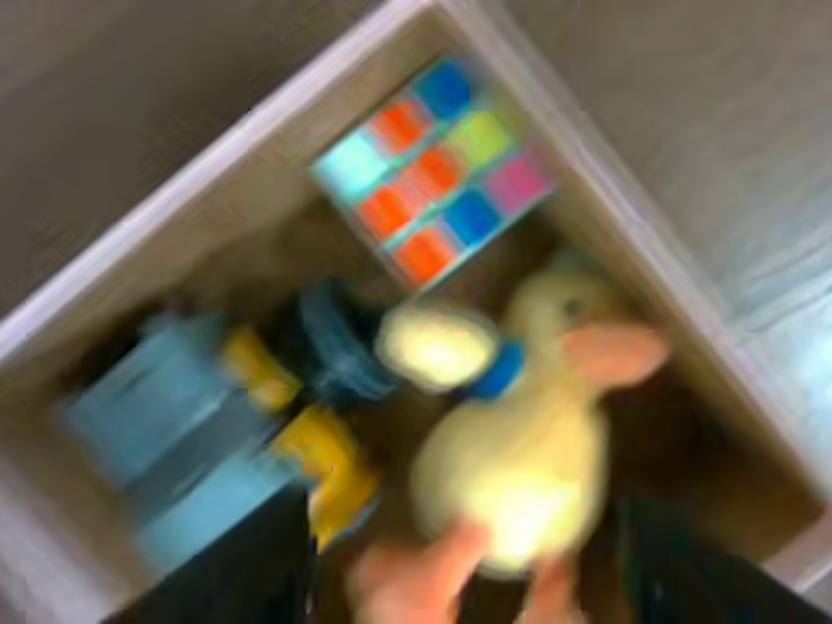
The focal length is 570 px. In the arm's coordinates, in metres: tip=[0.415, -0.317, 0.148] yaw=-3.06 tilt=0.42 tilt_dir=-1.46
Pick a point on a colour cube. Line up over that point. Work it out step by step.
Colour cube: at (432, 165)
Where the gripper would land: (472, 400)
Offset right in the picture ≈ -0.015 m
Offset up in the picture ≈ 0.078 m
Picture right, in the arm's axes = (cos(yaw), sin(yaw)) = (cos(-3.06), sin(-3.06)) = (-0.997, -0.082)
Picture up, in the arm's axes = (-sin(yaw), cos(yaw)) = (0.082, -0.997)
Move = offset right * picture right + offset up * picture up = -0.015 * (-0.997, -0.082) + 0.078 * (0.082, -0.997) = (0.021, -0.077) m
Target = tip + move = (0.415, -0.317) + (0.021, -0.077) = (0.436, -0.394) m
Distance to move = sqrt(0.021^2 + (-0.077)^2) = 0.080 m
Lined up before moving (within 0.02 m)? 0.080 >= 0.02, so no
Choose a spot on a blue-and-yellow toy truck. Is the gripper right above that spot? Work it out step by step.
Blue-and-yellow toy truck: at (200, 441)
Where the gripper would land: (472, 400)
Offset right in the picture ≈ -0.087 m
Offset up in the picture ≈ -0.012 m
Picture right, in the arm's axes = (cos(yaw), sin(yaw)) = (cos(-3.06), sin(-3.06)) = (-0.997, -0.082)
Picture up, in the arm's axes = (-sin(yaw), cos(yaw)) = (0.082, -0.997)
Move = offset right * picture right + offset up * picture up = -0.087 * (-0.997, -0.082) + (-0.012) * (0.082, -0.997) = (0.086, 0.019) m
Target = tip + move = (0.415, -0.317) + (0.086, 0.019) = (0.501, -0.298) m
Distance to move = sqrt(0.086^2 + 0.019^2) = 0.088 m
Lined up (within 0.02 m)? 0.088 >= 0.02, so no
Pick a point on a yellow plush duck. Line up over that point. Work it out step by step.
Yellow plush duck: at (520, 432)
Where the gripper would land: (472, 400)
Offset right in the picture ≈ 0.015 m
Offset up in the picture ≈ -0.008 m
Picture right, in the arm's axes = (cos(yaw), sin(yaw)) = (cos(-3.06), sin(-3.06)) = (-0.997, -0.082)
Picture up, in the arm's axes = (-sin(yaw), cos(yaw)) = (0.082, -0.997)
Move = offset right * picture right + offset up * picture up = 0.015 * (-0.997, -0.082) + (-0.008) * (0.082, -0.997) = (-0.016, 0.007) m
Target = tip + move = (0.415, -0.317) + (-0.016, 0.007) = (0.399, -0.310) m
Distance to move = sqrt((-0.016)^2 + 0.007^2) = 0.017 m
Lined up before moving (within 0.02 m)? 0.017 < 0.02, so yes
